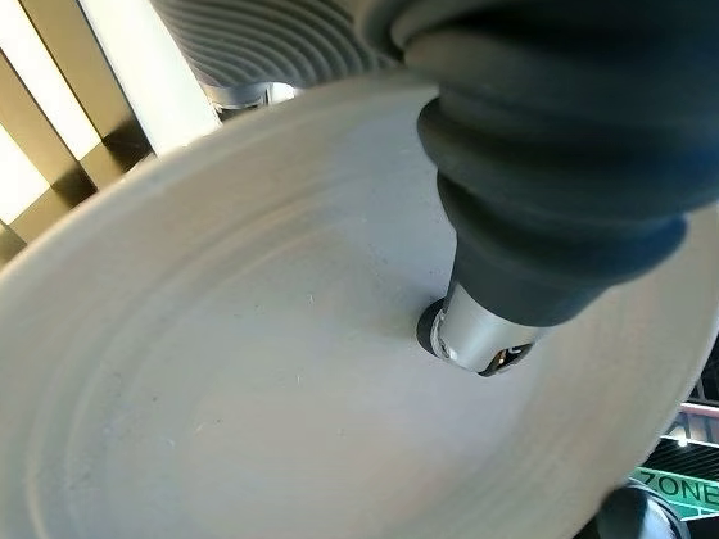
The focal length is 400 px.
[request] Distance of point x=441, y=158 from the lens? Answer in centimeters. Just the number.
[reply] 6.8
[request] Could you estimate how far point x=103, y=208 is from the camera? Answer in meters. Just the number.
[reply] 0.066
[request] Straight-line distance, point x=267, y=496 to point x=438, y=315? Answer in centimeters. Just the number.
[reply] 8.5
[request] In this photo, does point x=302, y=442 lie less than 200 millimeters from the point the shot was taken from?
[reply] yes
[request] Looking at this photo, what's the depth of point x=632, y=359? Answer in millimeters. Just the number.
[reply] 159
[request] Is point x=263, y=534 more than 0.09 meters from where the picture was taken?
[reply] yes
